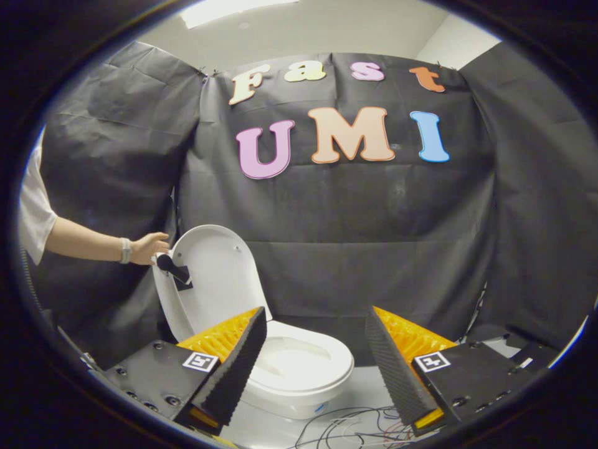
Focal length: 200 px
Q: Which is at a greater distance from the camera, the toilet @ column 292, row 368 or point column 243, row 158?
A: point column 243, row 158
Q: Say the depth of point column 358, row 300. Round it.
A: 81 centimeters
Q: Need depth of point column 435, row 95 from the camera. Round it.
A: 68 centimeters
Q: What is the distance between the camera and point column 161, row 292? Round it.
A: 49 centimeters
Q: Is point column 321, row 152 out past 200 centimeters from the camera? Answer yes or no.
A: no
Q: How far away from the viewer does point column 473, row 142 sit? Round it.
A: 66 centimeters
